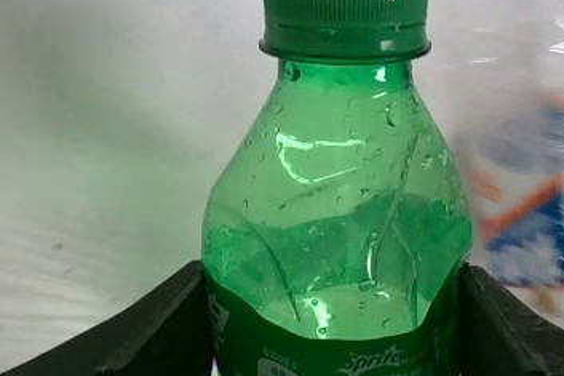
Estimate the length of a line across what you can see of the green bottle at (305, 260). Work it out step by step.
True span ≈ 5.3 cm
Endpoints: (202, 260), (464, 260)
Span in pixels = 464 - 202 = 262 px
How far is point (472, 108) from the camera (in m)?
0.28
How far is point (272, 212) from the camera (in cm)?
11.3
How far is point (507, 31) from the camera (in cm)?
27.6
